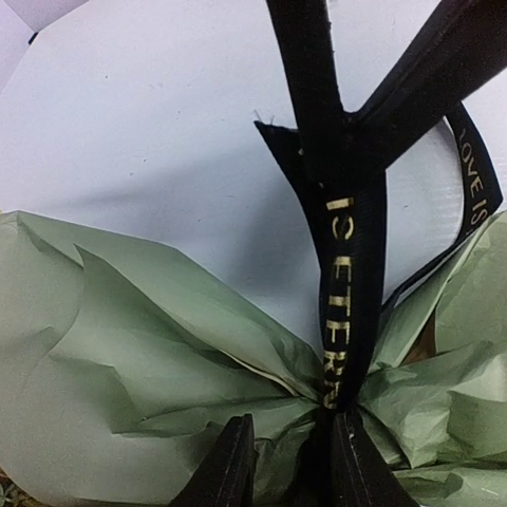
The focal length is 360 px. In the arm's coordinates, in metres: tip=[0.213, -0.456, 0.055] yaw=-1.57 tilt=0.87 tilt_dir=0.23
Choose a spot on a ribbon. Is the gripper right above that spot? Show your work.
Ribbon: pixel (340, 306)
Going straight down, the gripper lands at: (313, 423)
Error right in the picture ~ 0.014 m
Error up in the picture ~ 0.033 m
Picture right, in the arm's axes = (cos(yaw), sin(yaw)) = (cos(-1.57), sin(-1.57)) = (0.001, -1.000)
Picture up, in the arm's axes = (-sin(yaw), cos(yaw)) = (1.000, 0.001)
Move = error right * picture right + error up * picture up = 0.014 * (0.001, -1.000) + 0.033 * (1.000, 0.001) = (0.033, -0.014) m
New position = tip + move = (0.213, -0.456) + (0.033, -0.014) = (0.246, -0.470) m
Distance to move = sqrt(0.033**2 + (-0.014)**2) = 0.036 m
Lined up (within 0.02 m)? 0.036 >= 0.02, so no
